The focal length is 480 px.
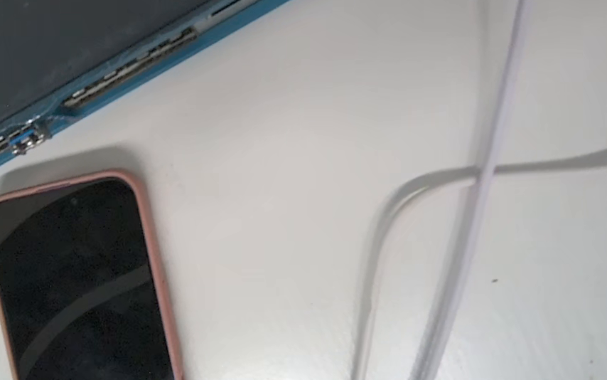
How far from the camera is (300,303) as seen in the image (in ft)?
0.698

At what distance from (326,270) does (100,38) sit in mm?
126

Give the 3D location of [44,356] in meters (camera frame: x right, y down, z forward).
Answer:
(-0.114, 0.069, 0.195)

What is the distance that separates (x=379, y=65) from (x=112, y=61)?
108 millimetres

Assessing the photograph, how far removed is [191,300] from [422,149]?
0.113m

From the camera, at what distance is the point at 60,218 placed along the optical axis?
7.47 inches

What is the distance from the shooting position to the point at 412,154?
0.211 metres

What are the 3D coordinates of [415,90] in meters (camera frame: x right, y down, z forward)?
(0.042, -0.038, 0.209)

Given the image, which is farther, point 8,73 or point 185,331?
point 185,331

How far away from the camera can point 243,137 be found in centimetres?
20.4

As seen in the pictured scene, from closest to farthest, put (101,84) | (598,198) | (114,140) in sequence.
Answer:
(101,84) → (114,140) → (598,198)

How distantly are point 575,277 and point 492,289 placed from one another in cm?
3.1

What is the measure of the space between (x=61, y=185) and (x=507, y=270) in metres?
0.186

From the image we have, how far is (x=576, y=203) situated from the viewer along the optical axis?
221 millimetres

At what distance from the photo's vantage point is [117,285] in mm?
195

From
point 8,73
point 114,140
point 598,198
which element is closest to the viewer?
point 8,73

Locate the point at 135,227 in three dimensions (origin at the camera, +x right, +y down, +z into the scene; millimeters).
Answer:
(-72, 15, 193)

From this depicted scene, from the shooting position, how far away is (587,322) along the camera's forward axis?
0.225 meters

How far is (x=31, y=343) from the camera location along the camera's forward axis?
193 millimetres

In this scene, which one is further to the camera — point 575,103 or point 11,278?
point 575,103

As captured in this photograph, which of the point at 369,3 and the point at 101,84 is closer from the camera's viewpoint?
the point at 101,84

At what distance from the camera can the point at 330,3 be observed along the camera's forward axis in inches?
7.95

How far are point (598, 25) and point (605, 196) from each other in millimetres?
62
